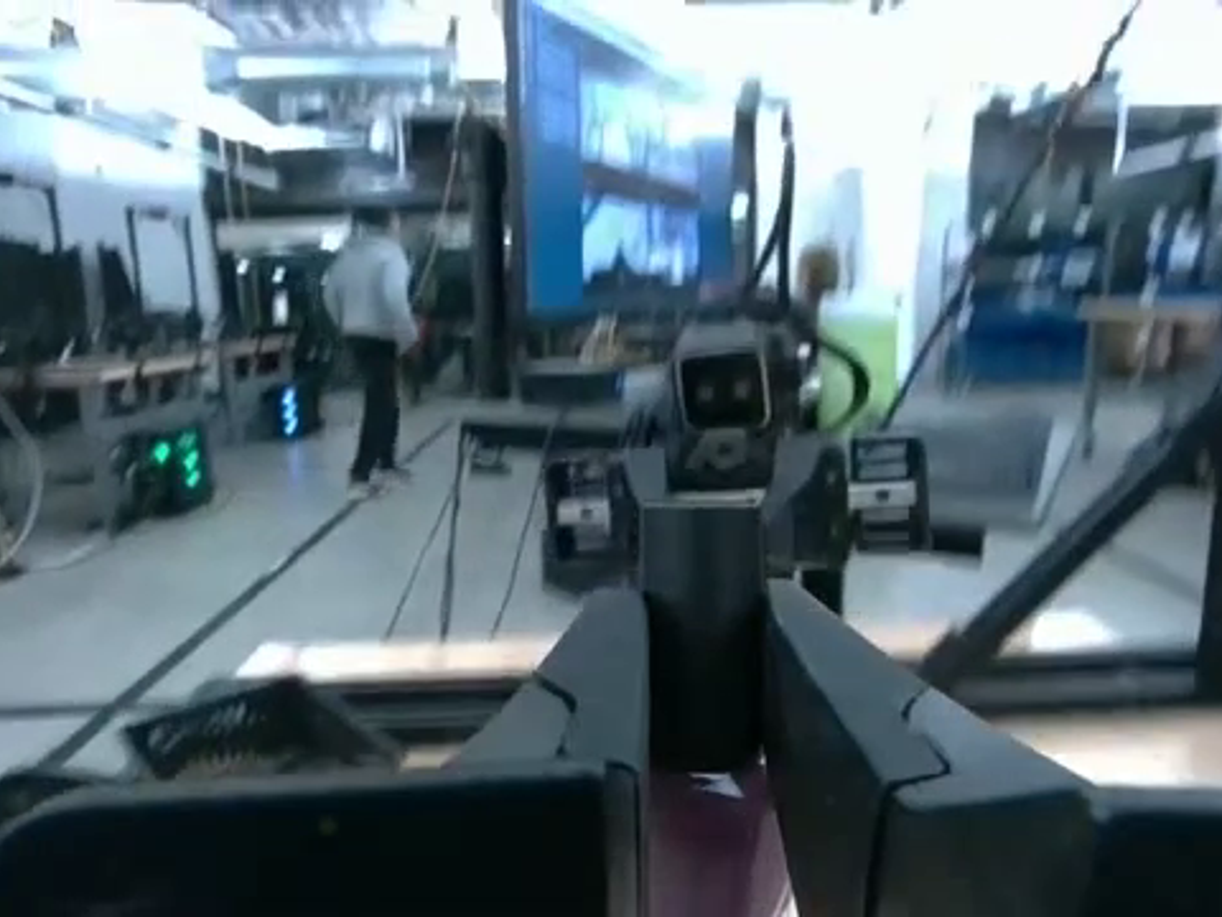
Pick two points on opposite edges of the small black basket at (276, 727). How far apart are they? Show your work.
Physical size ≈ 13.0 cm
Edges: (126, 737), (357, 720)
Size in pixels = sqrt((357 - 126)^2 + (737 - 720)^2) = 232 px
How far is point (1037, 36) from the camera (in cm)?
423.4
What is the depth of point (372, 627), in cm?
289.3
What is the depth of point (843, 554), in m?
0.372
